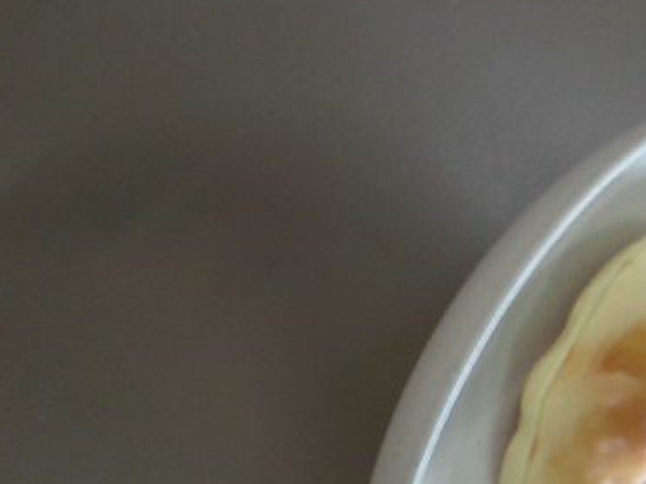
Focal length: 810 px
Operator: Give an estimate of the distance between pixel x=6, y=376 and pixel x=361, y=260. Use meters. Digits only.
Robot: 0.109
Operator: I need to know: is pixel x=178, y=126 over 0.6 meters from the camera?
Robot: nope
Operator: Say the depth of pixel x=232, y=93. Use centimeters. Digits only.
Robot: 23.7
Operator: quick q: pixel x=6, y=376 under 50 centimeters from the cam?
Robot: yep
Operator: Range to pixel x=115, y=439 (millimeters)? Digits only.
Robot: 226
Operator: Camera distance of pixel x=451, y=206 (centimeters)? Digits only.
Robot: 26.9
